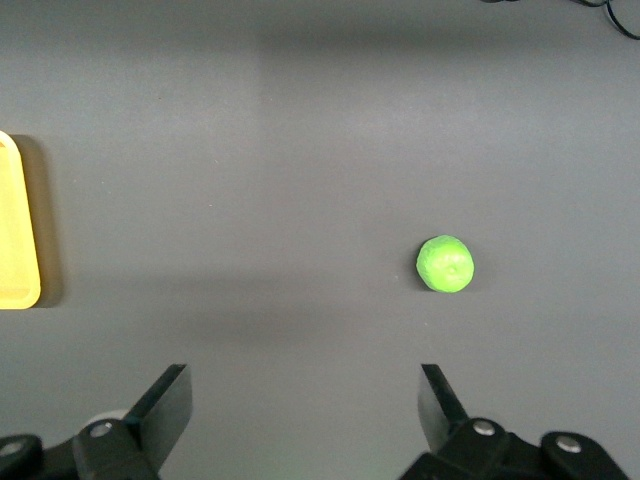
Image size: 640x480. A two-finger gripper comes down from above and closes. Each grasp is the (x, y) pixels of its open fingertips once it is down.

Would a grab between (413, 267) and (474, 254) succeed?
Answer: Yes

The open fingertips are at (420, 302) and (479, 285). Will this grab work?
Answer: No

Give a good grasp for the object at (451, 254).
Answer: [[420, 286], [467, 239]]

